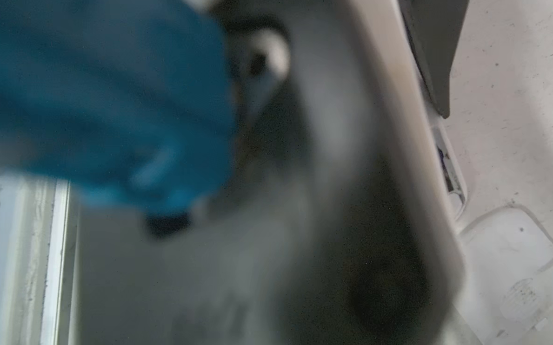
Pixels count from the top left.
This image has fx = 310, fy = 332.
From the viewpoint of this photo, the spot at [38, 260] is 23.4cm away.
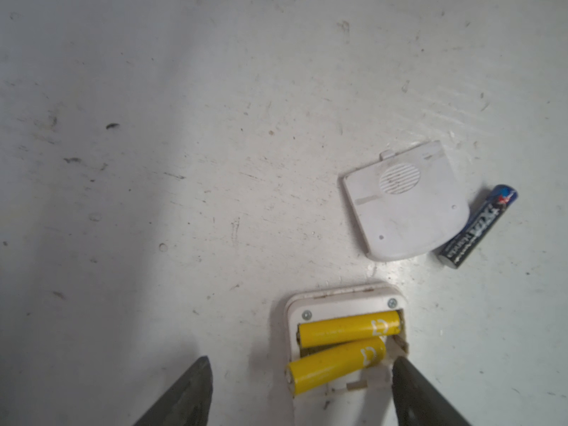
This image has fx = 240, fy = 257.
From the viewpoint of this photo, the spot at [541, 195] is 11.1cm away.
